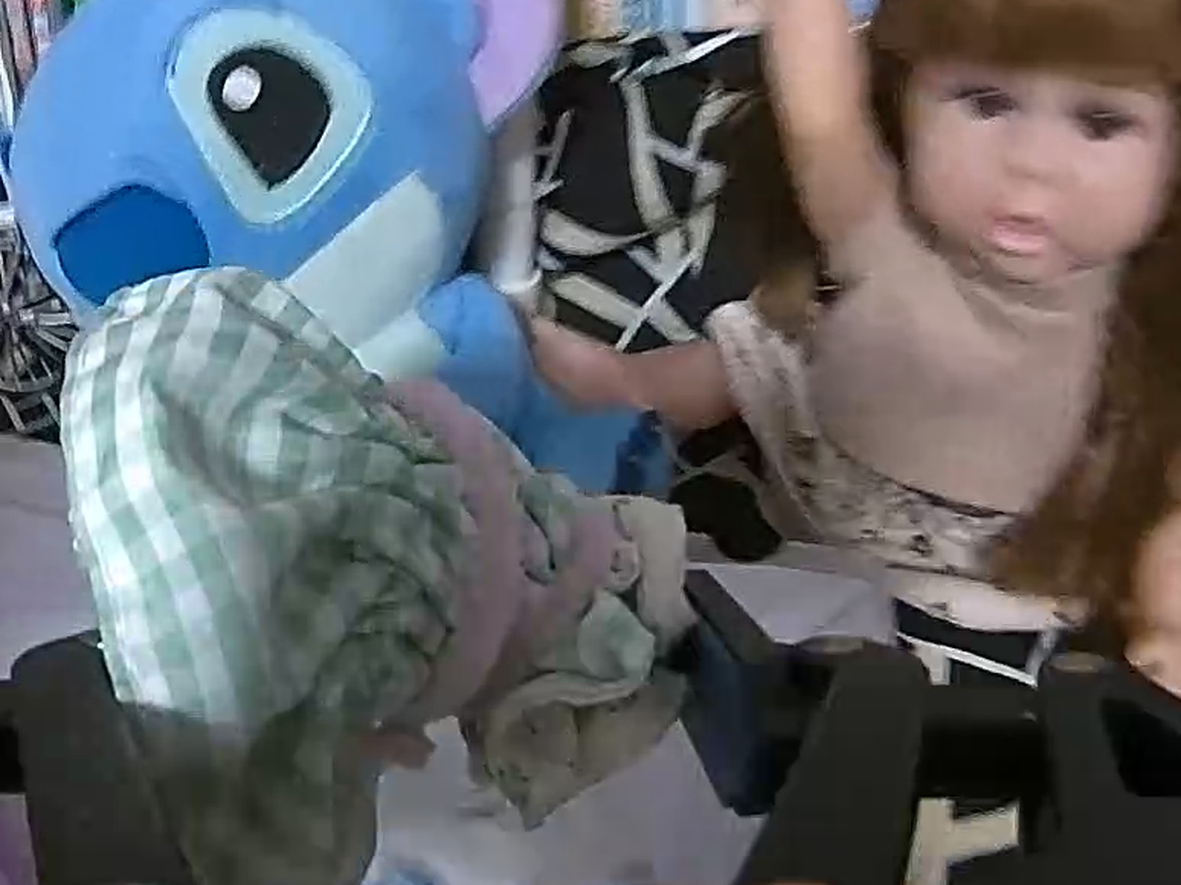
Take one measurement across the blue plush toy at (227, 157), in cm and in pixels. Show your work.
Actual size ≈ 13.5 cm
Endpoints: (10, 187), (497, 122)
Size in pixels = √((497 - 10)² + (187 - 122)²) = 491 px
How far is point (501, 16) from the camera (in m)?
0.304
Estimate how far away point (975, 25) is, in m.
0.227
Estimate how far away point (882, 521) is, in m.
0.314
